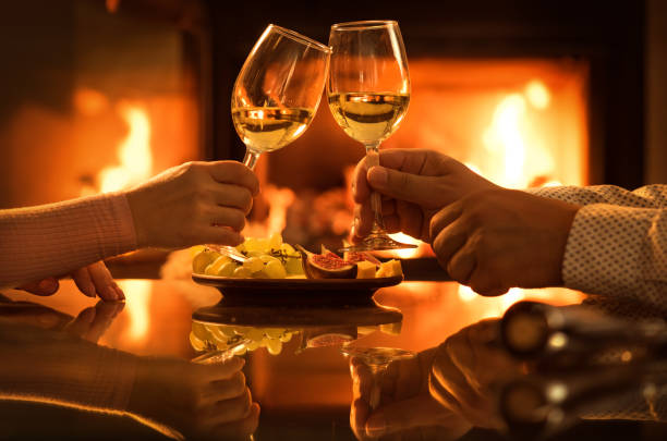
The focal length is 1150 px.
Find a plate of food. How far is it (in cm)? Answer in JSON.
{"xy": [292, 273], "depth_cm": 112.4}
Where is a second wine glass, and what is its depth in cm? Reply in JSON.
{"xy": [368, 97], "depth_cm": 109.6}
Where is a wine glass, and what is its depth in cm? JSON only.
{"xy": [276, 94], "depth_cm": 106.6}
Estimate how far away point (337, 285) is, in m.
1.01
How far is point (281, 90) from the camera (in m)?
1.06
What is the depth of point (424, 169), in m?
1.20
